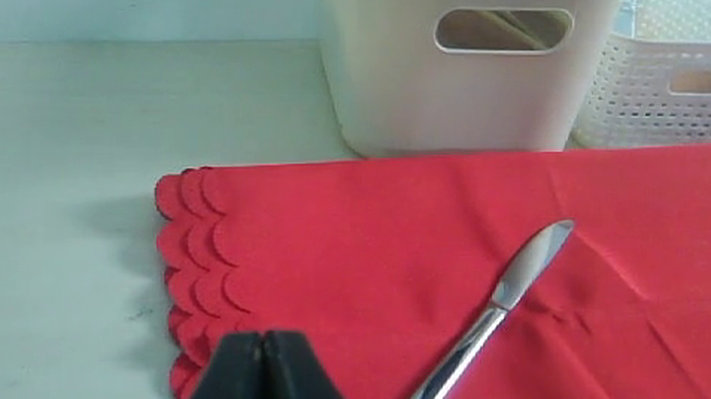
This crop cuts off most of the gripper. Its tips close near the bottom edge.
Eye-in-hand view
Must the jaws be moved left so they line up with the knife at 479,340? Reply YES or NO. NO
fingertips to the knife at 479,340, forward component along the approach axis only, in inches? 7.9
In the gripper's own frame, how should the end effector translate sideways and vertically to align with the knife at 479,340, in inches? right by 4.1 / down by 4.6
